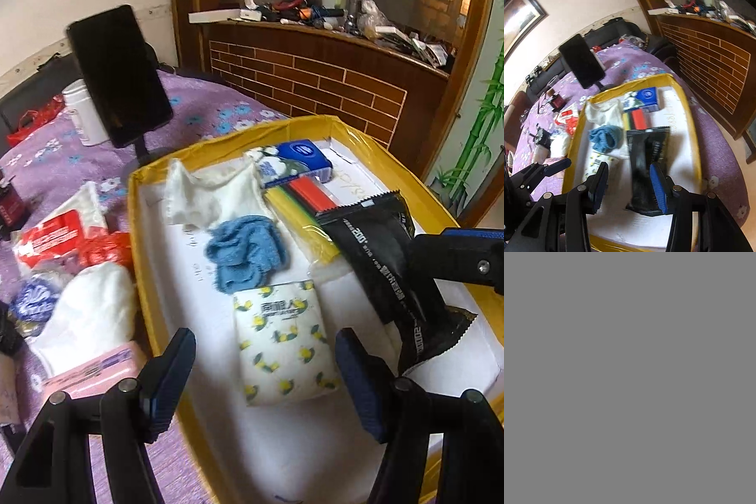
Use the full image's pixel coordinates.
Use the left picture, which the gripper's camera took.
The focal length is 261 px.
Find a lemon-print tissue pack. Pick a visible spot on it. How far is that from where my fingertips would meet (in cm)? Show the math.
Where the fingertips would meet: at (265, 331), depth: about 13.1 cm
Lemon-print tissue pack: at (284, 343), depth: about 14.2 cm
Forward = object depth - fingertip depth = 14.2 - 13.1 = 1.1 cm
Right of the fingertips: about 1.1 cm
Down from the fingertips: about 1.1 cm
Straight-line distance = sqrt(forward^2 + right^2 + down^2) = sqrt(1.1^2 + 1.1^2 + 1.1^2) = 1.9 cm
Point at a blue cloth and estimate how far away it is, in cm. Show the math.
Pixel: (245, 254)
Edges: (213, 263), (283, 240)
Size in pixels = sqrt((283 - 213)^2 + (263 - 240)^2) = 74 px
True size: about 5.1 cm
Depth = focal length * true size / size in pixels = 261 * 5.1 / 74 = 18.0 cm
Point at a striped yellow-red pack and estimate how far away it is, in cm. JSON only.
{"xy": [301, 207], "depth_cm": 20.1}
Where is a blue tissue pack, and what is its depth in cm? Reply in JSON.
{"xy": [301, 158], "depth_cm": 22.6}
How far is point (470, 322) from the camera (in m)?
0.14
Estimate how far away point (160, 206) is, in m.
0.23
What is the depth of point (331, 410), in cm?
14.3
